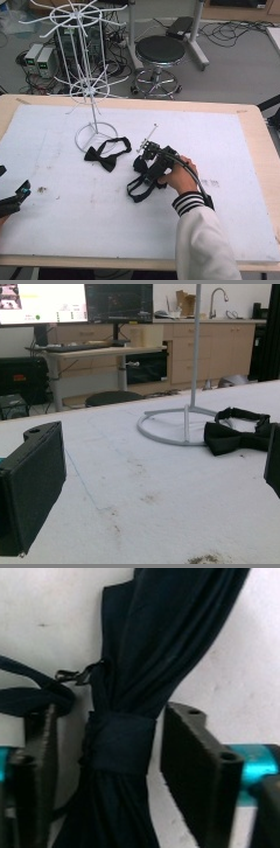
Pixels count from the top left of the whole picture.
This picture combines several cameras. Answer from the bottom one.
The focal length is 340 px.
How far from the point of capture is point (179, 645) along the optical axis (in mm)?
92

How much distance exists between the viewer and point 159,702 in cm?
8.5

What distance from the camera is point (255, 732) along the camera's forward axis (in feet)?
0.40

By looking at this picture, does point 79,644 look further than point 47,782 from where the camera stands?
Yes

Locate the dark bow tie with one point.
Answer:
(151,631)

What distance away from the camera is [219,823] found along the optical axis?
0.245ft

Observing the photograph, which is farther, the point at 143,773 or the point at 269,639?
the point at 269,639

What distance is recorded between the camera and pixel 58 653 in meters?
0.11

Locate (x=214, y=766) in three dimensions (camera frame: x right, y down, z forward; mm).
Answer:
(14, 12, 71)

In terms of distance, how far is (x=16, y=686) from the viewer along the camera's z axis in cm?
11.1

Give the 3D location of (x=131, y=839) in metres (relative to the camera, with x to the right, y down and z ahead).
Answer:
(-0.002, 0.032, 0.084)

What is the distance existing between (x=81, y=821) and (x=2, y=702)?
5.0cm

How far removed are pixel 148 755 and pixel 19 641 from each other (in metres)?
0.06

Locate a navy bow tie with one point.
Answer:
[136, 655]

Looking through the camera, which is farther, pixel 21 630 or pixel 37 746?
pixel 21 630

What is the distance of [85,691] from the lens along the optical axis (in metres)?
0.11

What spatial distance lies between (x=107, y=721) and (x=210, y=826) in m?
0.04

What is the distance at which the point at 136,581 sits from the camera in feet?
0.31

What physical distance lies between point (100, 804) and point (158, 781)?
0.03 meters
